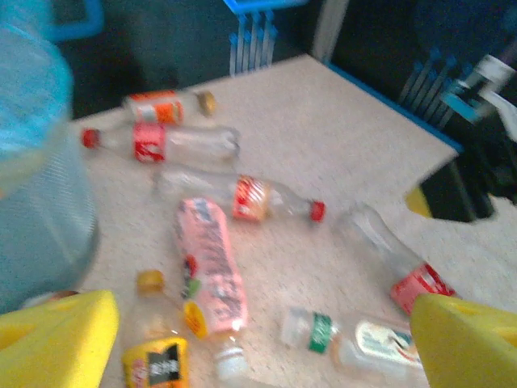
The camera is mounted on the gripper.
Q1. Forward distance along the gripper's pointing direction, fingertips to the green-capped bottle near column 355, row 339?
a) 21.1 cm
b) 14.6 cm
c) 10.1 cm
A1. b

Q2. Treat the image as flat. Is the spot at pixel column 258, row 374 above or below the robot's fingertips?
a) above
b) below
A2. b

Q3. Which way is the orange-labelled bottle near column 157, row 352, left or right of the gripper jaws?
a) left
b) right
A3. a

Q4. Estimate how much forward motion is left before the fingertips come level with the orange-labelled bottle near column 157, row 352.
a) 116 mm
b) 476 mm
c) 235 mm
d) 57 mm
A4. a

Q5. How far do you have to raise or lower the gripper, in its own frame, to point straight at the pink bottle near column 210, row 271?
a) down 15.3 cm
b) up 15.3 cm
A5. a

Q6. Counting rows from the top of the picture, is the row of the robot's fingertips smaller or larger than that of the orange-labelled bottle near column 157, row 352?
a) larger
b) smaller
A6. b

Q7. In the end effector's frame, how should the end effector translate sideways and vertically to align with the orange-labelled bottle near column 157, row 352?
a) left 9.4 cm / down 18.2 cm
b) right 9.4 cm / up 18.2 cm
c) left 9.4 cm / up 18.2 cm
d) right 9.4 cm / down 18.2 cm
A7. a

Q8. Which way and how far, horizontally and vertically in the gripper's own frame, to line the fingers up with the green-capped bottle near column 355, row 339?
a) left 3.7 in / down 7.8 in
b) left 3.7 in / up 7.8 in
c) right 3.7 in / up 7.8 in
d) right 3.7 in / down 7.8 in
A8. d

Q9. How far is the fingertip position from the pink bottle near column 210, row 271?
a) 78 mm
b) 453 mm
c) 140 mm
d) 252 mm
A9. d

